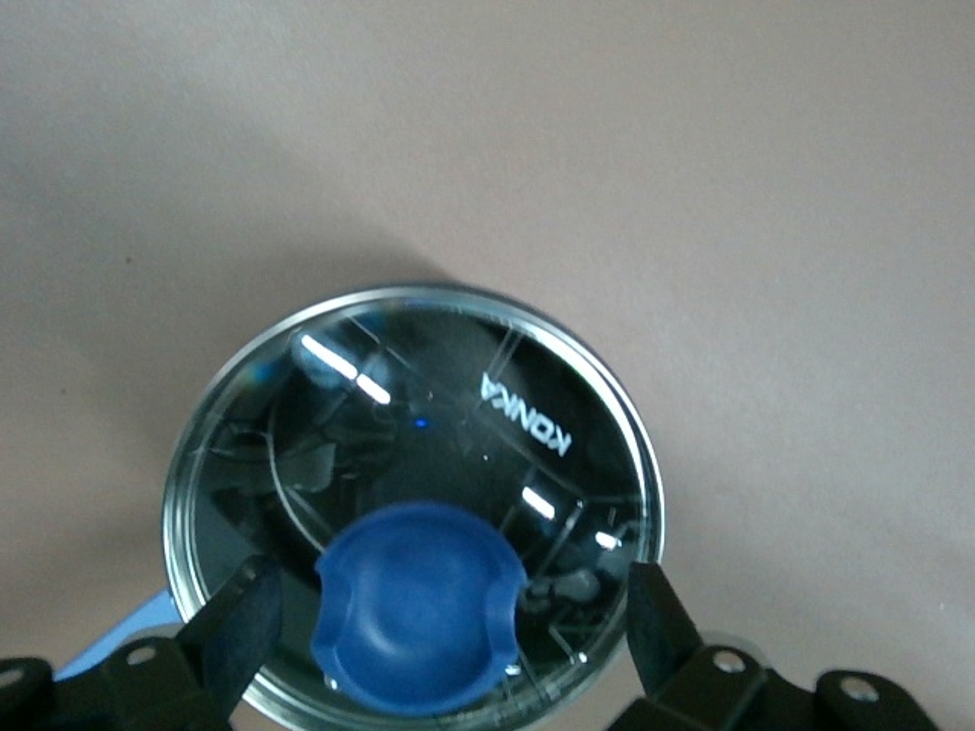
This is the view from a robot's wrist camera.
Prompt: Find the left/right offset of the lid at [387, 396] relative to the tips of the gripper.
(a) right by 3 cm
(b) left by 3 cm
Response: b

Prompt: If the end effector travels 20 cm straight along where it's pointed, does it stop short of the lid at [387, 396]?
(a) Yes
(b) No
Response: b

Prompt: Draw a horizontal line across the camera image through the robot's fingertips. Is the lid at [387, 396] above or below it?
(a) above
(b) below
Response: a

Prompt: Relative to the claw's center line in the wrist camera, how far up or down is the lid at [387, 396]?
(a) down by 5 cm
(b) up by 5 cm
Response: b

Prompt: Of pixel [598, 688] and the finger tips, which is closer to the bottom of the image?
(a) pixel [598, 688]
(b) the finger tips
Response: a

